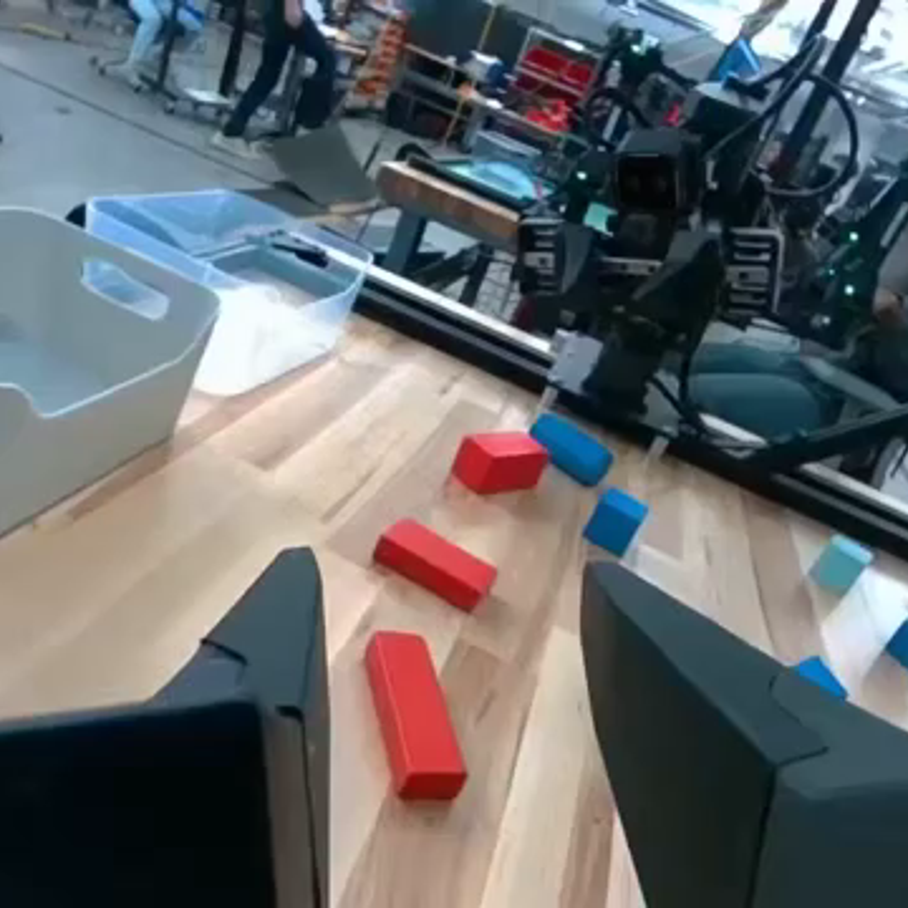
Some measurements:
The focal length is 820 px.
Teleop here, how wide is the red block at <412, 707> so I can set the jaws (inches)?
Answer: The width of the red block at <412, 707> is 1.0 in.
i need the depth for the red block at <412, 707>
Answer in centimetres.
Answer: In camera coordinates, the red block at <412, 707> has a depth of 32.2 cm.
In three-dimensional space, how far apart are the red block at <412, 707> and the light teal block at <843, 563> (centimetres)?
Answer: Taking depth into account, the red block at <412, 707> and the light teal block at <843, 563> are 42.1 cm apart.
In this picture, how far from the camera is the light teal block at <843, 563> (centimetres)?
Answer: From the viewpoint of this photo, the light teal block at <843, 563> is 60.6 cm away.
